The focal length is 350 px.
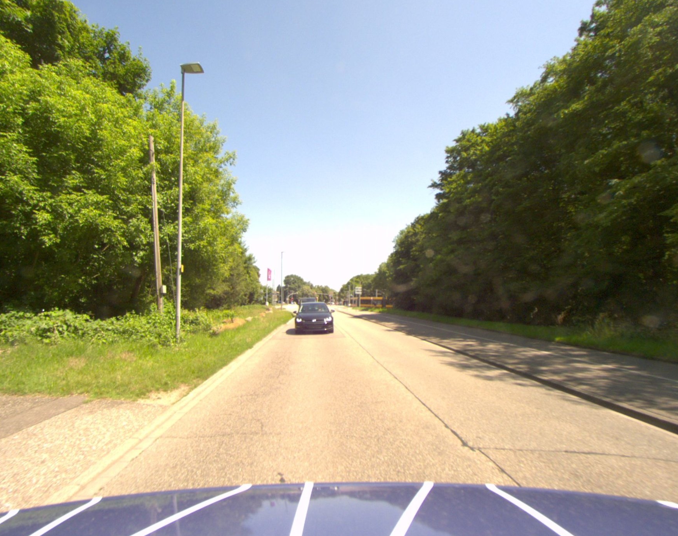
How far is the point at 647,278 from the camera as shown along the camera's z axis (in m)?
19.8

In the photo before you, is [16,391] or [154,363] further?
[154,363]

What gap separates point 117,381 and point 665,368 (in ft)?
42.4

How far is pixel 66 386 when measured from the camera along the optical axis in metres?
5.32

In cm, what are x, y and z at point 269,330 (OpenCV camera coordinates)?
(-359, 316, 1724)

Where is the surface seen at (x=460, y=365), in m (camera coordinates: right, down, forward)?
(3.38, 2.79, 10.12)

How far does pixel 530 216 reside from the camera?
21.6 meters

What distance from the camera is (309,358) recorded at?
976 cm

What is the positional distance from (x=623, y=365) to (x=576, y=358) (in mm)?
1216

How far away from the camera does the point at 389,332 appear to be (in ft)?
66.8

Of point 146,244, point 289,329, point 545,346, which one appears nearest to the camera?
point 146,244

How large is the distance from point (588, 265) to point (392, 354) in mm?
10497

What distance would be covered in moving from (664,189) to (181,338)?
54.0 ft

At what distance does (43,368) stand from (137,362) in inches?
65.5

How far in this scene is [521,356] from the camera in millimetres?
11297

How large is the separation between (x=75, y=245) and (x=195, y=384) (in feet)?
20.5

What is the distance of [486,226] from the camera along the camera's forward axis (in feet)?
99.5

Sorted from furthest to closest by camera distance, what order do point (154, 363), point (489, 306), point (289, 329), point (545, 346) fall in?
point (489, 306), point (289, 329), point (545, 346), point (154, 363)

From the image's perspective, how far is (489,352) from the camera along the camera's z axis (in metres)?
12.1

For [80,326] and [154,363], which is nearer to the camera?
[154,363]

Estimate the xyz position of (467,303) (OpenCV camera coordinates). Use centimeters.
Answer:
(1188, 355, 3453)

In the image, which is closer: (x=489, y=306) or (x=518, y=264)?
(x=518, y=264)

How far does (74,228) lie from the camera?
864cm
